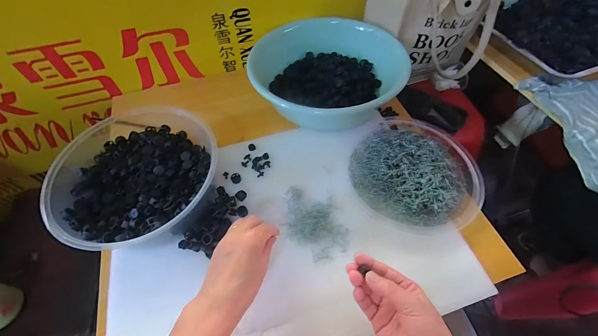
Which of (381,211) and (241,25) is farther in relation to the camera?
(241,25)

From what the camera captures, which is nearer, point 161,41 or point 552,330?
point 161,41

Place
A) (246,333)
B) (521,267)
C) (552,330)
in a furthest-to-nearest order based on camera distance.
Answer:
1. (552,330)
2. (521,267)
3. (246,333)

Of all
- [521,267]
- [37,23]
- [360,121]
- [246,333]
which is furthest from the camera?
[37,23]

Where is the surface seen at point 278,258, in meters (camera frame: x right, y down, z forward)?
(-0.033, 0.142, 0.425)

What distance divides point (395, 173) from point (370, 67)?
0.29m

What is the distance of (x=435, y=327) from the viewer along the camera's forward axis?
0.988 feet

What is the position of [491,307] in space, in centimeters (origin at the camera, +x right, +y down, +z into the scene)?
(55.9, 40.6, 78.7)

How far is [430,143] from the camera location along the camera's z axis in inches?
19.45

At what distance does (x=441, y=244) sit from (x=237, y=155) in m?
0.39

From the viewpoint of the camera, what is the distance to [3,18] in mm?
1162

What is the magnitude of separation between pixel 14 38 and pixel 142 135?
135.2 centimetres

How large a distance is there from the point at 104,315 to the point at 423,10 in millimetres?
757

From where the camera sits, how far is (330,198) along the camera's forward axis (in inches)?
18.81

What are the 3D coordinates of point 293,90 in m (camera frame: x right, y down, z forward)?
(-0.013, -0.170, 0.593)

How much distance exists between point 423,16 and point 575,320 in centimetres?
89.2

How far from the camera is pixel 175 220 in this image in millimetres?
365

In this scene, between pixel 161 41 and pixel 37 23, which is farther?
pixel 37 23

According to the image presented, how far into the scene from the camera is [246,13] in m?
0.59

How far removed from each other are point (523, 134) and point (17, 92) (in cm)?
120.4

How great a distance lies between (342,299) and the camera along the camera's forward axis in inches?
15.57

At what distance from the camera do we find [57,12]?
129.9 centimetres

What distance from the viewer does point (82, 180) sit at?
445mm
